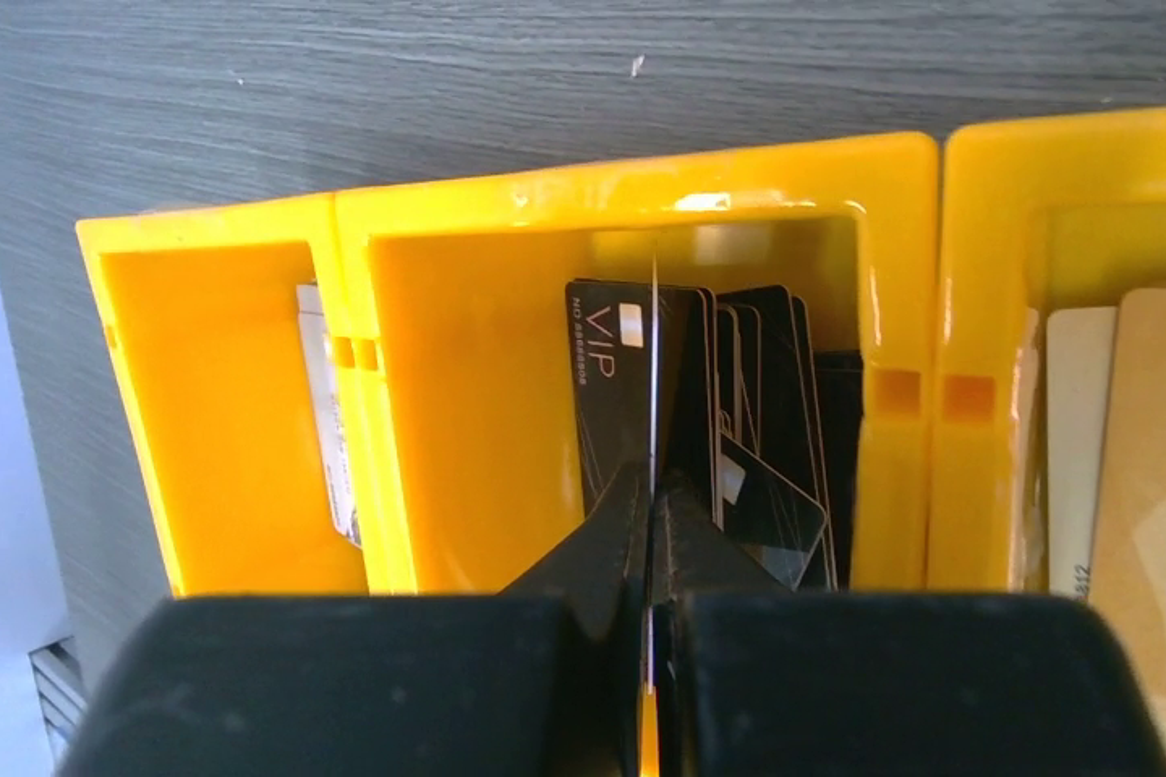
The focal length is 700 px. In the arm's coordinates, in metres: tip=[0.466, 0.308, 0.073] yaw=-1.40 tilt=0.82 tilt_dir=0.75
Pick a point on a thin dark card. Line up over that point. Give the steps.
Thin dark card: pixel (774, 517)
Spot straight below the gripper: (707, 450)
Error right in the image ≈ 0.018 m
Error up in the image ≈ -0.014 m
Image right, in the arm's axes = (cos(yaw), sin(yaw)) = (cos(-1.40), sin(-1.40)) = (0.170, -0.985)
Image up, in the arm's axes = (-sin(yaw), cos(yaw)) = (0.985, 0.170)
Move = error right × image right + error up × image up = 0.018 × (0.170, -0.985) + (-0.014) × (0.985, 0.170) = (-0.011, -0.020) m
Goal = tip + move = (0.466, 0.308) + (-0.011, -0.020) = (0.455, 0.288) m
Length of the move = √((-0.011)² + (-0.020)²) = 0.023 m
Lined up to begin with (within 0.02 m)? 0.023 ≥ 0.02, so no
